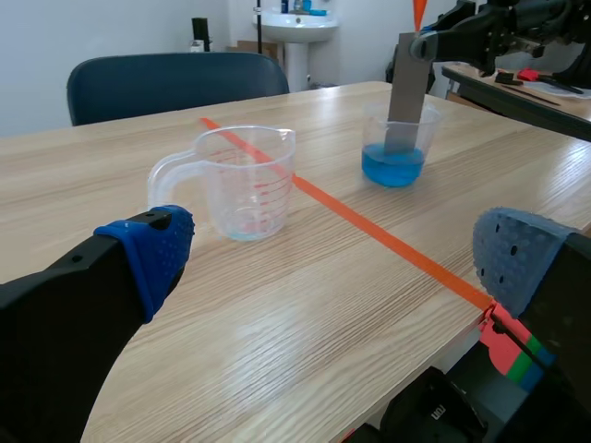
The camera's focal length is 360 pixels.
Looking at this photo, would you say the empty cup is nearer to the camera than the spot at (407, 143)? Format: JSON
Answer:
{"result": true}
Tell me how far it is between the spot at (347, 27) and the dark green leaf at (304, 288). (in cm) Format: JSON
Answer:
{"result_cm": null}
